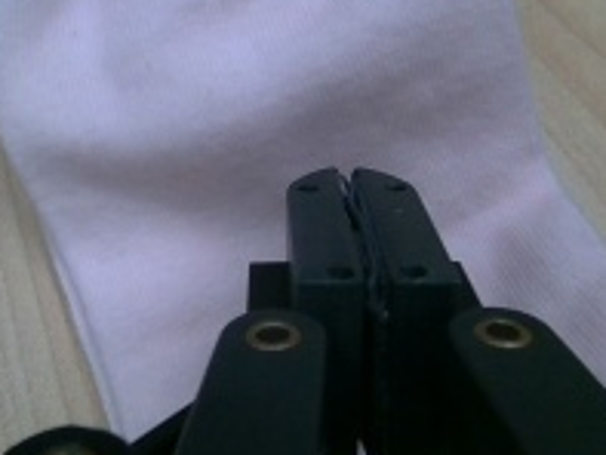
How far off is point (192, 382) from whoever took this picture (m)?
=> approx. 0.094 m
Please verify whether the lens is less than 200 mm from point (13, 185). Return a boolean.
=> true
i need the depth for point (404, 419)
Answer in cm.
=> approx. 7.3 cm
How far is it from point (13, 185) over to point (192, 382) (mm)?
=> approx. 51 mm
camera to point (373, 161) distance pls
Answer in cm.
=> approx. 10.6 cm
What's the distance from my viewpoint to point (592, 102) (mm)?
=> approx. 132 mm
